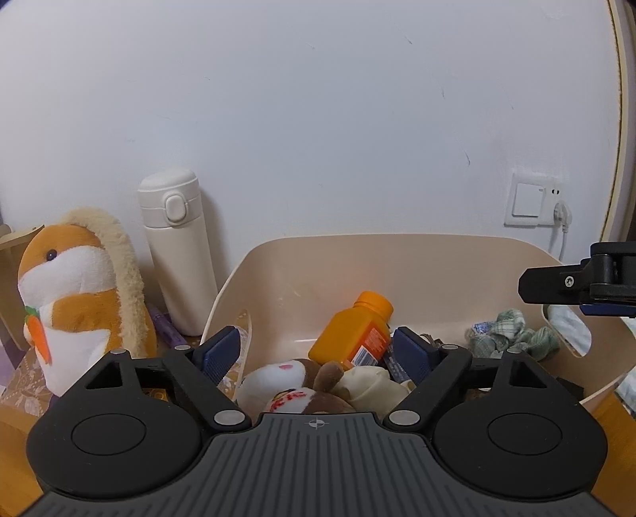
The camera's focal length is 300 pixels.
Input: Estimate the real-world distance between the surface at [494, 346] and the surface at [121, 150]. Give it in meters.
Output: 0.440 meters.
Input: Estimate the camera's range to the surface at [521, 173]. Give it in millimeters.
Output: 359 millimeters.
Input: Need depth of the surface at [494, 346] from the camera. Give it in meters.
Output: 0.232 meters.
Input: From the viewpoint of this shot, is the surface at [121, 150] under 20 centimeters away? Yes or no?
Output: No.
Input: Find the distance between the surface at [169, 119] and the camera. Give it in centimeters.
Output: 26.7 centimeters.
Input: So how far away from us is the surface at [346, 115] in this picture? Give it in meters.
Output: 0.297 meters.
